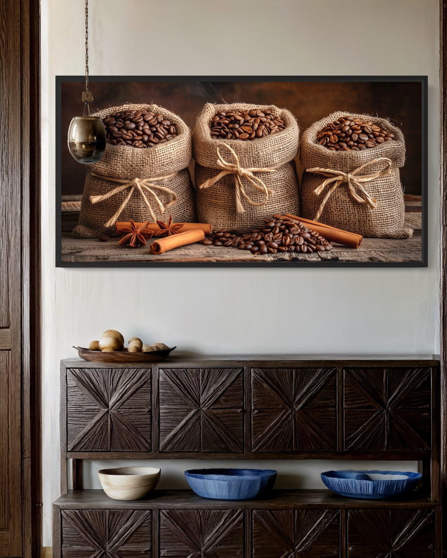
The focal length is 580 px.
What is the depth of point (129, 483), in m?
2.627
